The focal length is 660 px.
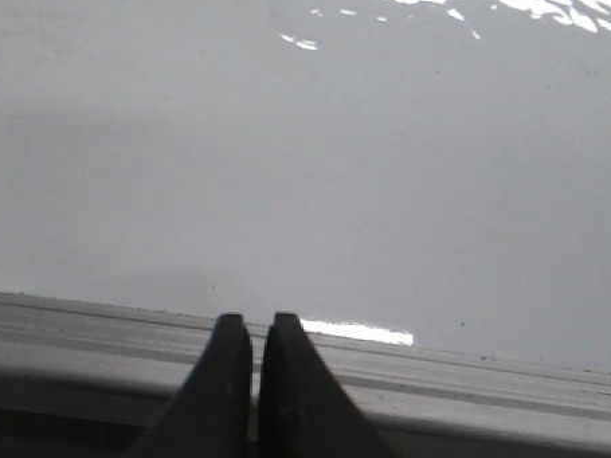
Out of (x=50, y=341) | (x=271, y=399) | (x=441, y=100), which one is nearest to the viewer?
(x=271, y=399)

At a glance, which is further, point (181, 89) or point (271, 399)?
point (181, 89)

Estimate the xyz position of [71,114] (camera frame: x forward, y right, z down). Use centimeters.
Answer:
(17.0, -6.2, -3.0)

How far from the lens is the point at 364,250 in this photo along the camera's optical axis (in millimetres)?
178

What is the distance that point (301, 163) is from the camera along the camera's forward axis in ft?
0.581

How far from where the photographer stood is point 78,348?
0.529ft

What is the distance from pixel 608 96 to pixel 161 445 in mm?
164

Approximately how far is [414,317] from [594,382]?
0.160ft

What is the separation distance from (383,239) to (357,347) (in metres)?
0.029

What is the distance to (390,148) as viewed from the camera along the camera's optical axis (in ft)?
0.590

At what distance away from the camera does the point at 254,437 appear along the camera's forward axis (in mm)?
115

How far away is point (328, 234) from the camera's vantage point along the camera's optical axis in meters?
0.177

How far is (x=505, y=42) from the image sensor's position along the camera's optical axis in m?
0.187

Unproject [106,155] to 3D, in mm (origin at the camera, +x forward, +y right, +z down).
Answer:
(171, -52, -19)

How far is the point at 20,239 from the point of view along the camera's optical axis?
16.8 centimetres

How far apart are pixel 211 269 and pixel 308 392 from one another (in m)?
0.090

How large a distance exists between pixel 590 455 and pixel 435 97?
97 millimetres

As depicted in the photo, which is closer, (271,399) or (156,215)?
(271,399)

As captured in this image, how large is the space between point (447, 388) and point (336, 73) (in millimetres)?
87

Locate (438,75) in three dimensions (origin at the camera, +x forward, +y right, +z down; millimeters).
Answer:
(184, 37, -43)

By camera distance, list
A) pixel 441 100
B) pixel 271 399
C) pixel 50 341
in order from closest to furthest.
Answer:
1. pixel 271 399
2. pixel 50 341
3. pixel 441 100

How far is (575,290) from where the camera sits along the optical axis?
18.3 centimetres
